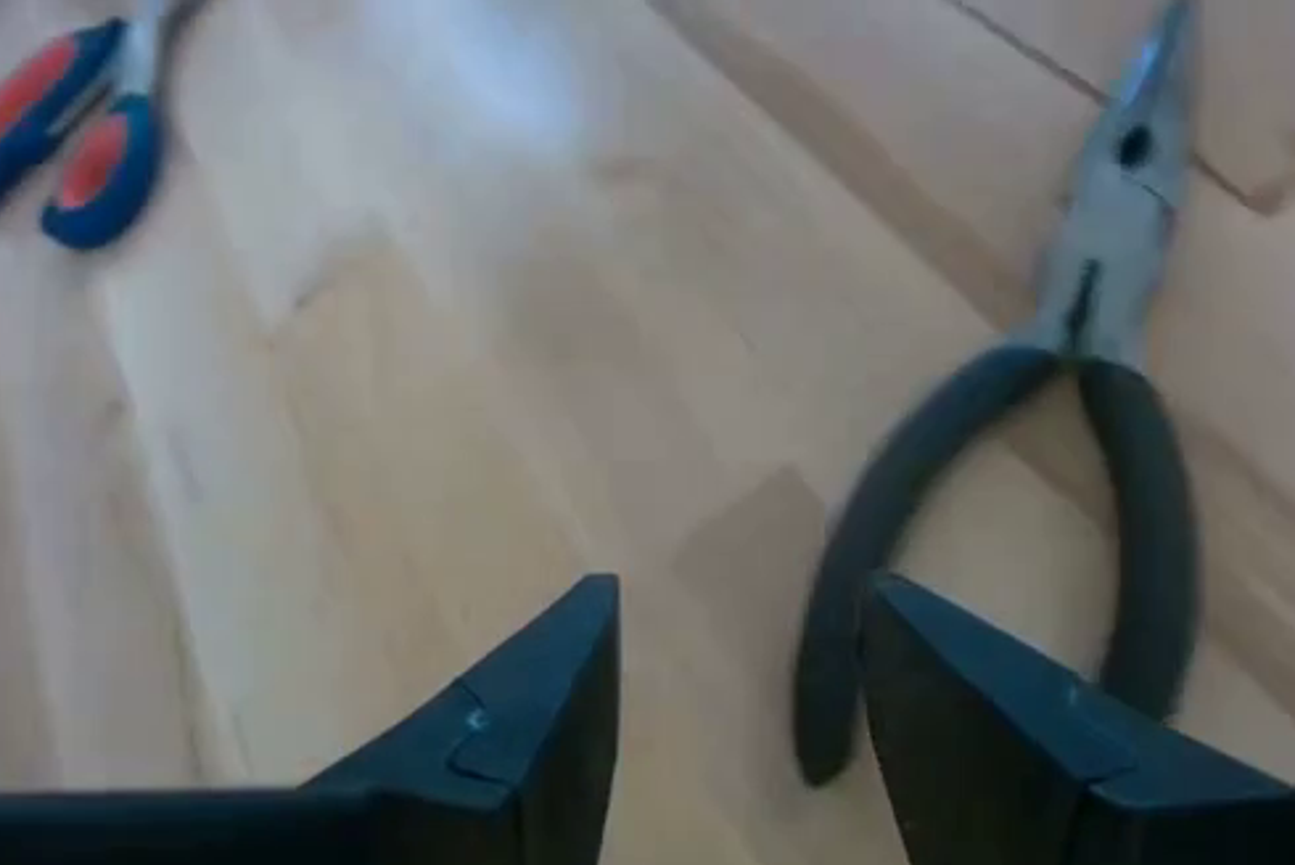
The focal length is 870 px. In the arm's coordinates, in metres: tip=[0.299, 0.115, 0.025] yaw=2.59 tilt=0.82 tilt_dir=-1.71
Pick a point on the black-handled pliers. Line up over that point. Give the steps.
Black-handled pliers: at (1148, 498)
Where the gripper would land: (844, 651)
Gap right in the image ~ 0.047 m
Gap up in the image ~ 0.021 m
Image right, in the arm's axes = (cos(yaw), sin(yaw)) = (cos(2.59), sin(2.59)) = (-0.852, 0.524)
Image up, in the arm's axes = (-sin(yaw), cos(yaw)) = (-0.524, -0.852)
Move = gap right * image right + gap up * image up = 0.047 * (-0.852, 0.524) + 0.021 * (-0.524, -0.852) = (-0.051, 0.007) m
Target = tip + move = (0.299, 0.115) + (-0.051, 0.007) = (0.248, 0.122) m
Distance to move = sqrt((-0.051)**2 + 0.007**2) = 0.051 m
Lined up before the move (within 0.02 m)? 0.051 >= 0.02, so no
